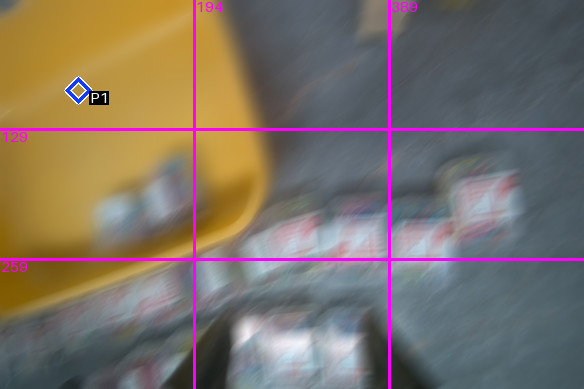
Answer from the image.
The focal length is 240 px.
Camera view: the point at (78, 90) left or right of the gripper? Left.
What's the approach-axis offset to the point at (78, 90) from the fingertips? About 9 inches.
